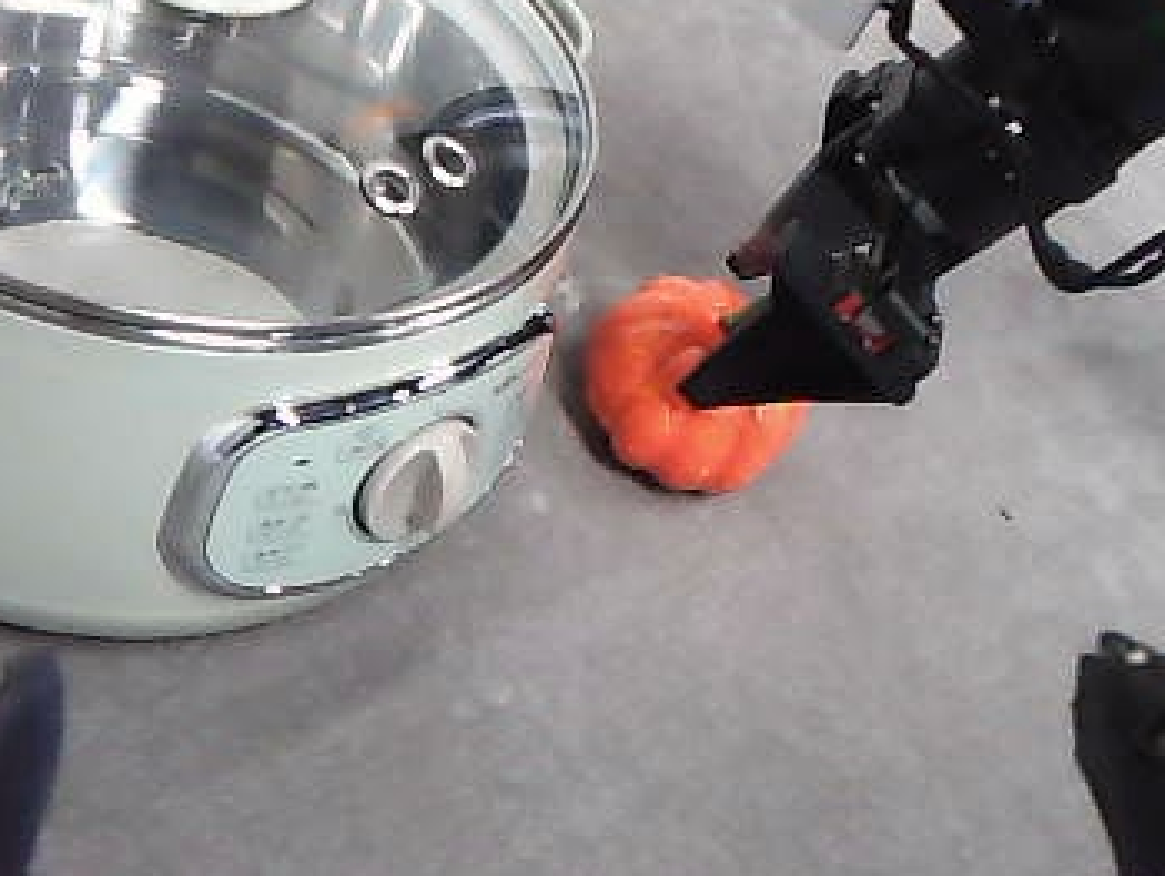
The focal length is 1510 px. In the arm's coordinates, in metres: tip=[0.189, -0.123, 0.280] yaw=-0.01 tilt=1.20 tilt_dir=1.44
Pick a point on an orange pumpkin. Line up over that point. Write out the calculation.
Orange pumpkin: at (660, 331)
Going straight down, the gripper lands: below the image
Gap right in the image ≈ 0.102 m
Gap up in the image ≈ 0.329 m
Image right, in the arm's axes = (cos(yaw), sin(yaw)) = (cos(-0.01), sin(-0.01)) = (1.000, -0.010)
Image up, in the arm's axes = (-sin(yaw), cos(yaw)) = (0.010, 1.000)
Move = gap right × image right + gap up × image up = 0.102 × (1.000, -0.010) + 0.329 × (0.010, 1.000) = (0.105, 0.328) m
Target = tip + move = (0.189, -0.123) + (0.105, 0.328) = (0.294, 0.205) m
Length of the move = √(0.105² + 0.328²) = 0.344 m
Lined up before moving (within 0.02 m)? 0.344 ≥ 0.02, so no
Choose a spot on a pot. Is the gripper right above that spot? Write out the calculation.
Pot: at (128, 168)
Going straight down, the gripper lands: below the image
Gap right in the image ≈ -0.091 m
Gap up in the image ≈ 0.355 m
Image right, in the arm's axes = (cos(yaw), sin(yaw)) = (cos(-0.01), sin(-0.01)) = (1.000, -0.010)
Image up, in the arm's axes = (-sin(yaw), cos(yaw)) = (0.010, 1.000)
Move = gap right × image right + gap up × image up = -0.091 × (1.000, -0.010) + 0.355 × (0.010, 1.000) = (-0.087, 0.356) m
Target = tip + move = (0.189, -0.123) + (-0.087, 0.356) = (0.102, 0.233) m
Length of the move = √((-0.087)² + 0.356²) = 0.366 m
Lined up (within 0.02 m)? 0.366 ≥ 0.02, so no
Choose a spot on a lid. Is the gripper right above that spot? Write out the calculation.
Lid: at (327, 134)
Going straight down, the gripper lands: below the image
Gap right in the image ≈ -0.028 m
Gap up in the image ≈ 0.356 m
Image right, in the arm's axes = (cos(yaw), sin(yaw)) = (cos(-0.01), sin(-0.01)) = (1.000, -0.010)
Image up, in the arm's axes = (-sin(yaw), cos(yaw)) = (0.010, 1.000)
Move = gap right × image right + gap up × image up = -0.028 × (1.000, -0.010) + 0.356 × (0.010, 1.000) = (-0.024, 0.356) m
Target = tip + move = (0.189, -0.123) + (-0.024, 0.356) = (0.165, 0.233) m
Length of the move = √((-0.024)² + 0.356²) = 0.357 m
Lined up (within 0.02 m)? 0.357 ≥ 0.02, so no
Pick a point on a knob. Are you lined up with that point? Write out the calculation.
Knob: at (414, 491)
Going straight down, the gripper lands: below the image
Gap right in the image ≈ 0.015 m
Gap up in the image ≈ 0.199 m
Image right, in the arm's axes = (cos(yaw), sin(yaw)) = (cos(-0.01), sin(-0.01)) = (1.000, -0.010)
Image up, in the arm's axes = (-sin(yaw), cos(yaw)) = (0.010, 1.000)
Move = gap right × image right + gap up × image up = 0.015 × (1.000, -0.010) + 0.199 × (0.010, 1.000) = (0.017, 0.199) m
Target = tip + move = (0.189, -0.123) + (0.017, 0.199) = (0.206, 0.076) m
Length of the move = √(0.017² + 0.199²) = 0.200 m
Lined up (within 0.02 m)? 0.200 ≥ 0.02, so no
